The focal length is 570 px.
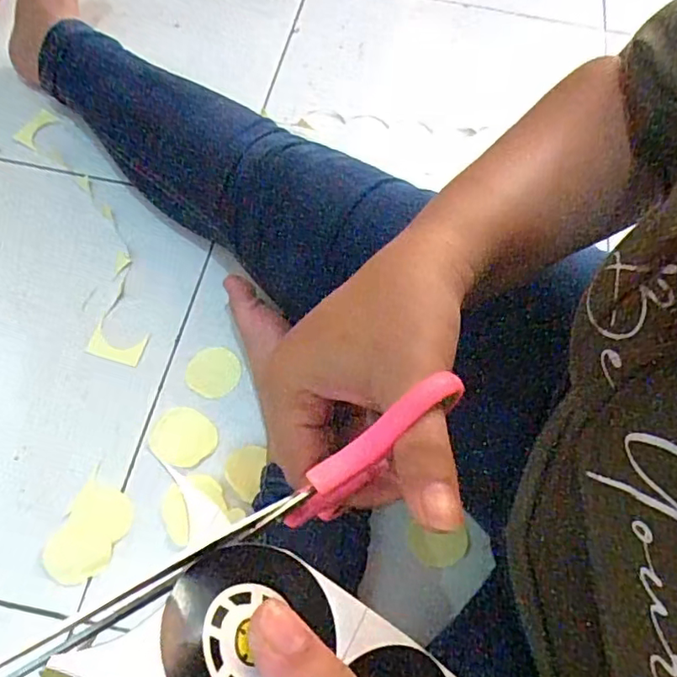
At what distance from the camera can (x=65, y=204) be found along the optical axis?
0.587 metres

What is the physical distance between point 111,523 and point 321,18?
2.136 feet

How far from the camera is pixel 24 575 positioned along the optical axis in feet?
1.434

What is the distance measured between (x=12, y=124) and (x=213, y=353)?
0.365 metres

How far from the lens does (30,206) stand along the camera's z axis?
1.927ft

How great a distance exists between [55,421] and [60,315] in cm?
10.2

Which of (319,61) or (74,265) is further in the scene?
(319,61)

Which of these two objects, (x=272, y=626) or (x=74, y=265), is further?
(x=74, y=265)

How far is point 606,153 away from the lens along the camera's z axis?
0.266 m

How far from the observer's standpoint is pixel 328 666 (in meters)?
0.143

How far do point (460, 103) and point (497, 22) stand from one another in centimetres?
16.4

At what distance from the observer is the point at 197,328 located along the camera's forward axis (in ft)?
1.782

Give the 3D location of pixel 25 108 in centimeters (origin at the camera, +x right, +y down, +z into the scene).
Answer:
(-34.8, -25.7, 63.8)

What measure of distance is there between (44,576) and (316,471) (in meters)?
0.371

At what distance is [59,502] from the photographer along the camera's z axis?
463mm

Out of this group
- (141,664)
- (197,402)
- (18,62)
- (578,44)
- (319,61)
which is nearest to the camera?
(141,664)

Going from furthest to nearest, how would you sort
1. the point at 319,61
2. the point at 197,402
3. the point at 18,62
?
the point at 319,61, the point at 18,62, the point at 197,402

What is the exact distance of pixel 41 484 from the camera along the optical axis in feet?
1.534

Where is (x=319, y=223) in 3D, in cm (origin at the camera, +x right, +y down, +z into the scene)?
(-1.5, -9.1, 45.2)

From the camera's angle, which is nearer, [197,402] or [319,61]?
[197,402]

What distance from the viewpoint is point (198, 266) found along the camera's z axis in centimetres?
56.5

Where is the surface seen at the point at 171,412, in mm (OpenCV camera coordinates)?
(-143, 63, 491)

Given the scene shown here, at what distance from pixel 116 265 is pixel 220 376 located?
0.157m
